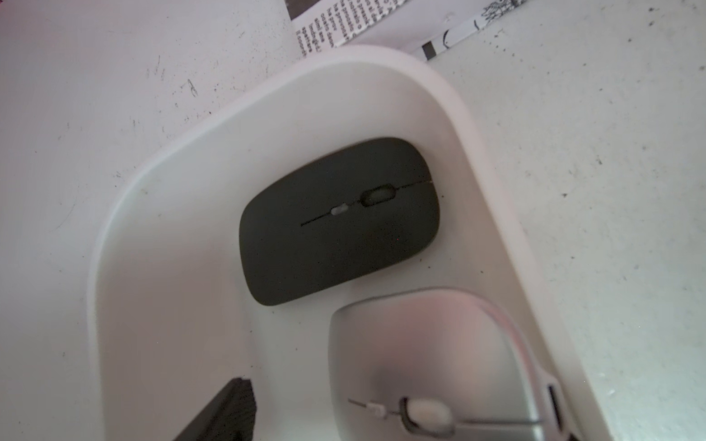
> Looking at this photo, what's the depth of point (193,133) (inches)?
5.0
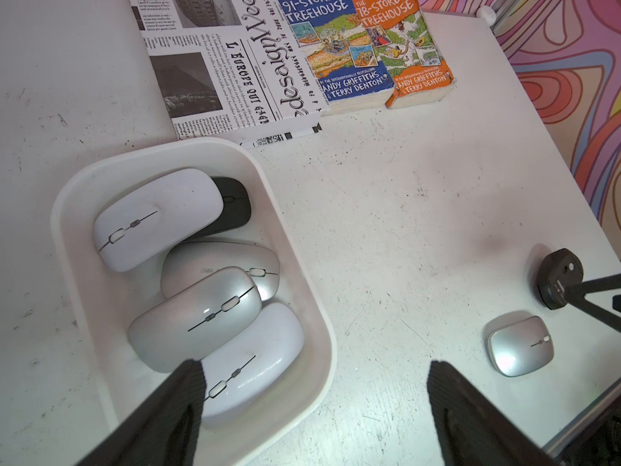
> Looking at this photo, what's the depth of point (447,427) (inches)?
3.3
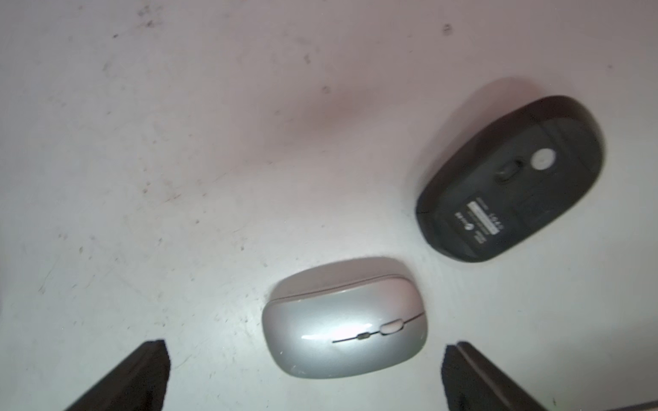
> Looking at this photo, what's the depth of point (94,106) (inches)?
7.7
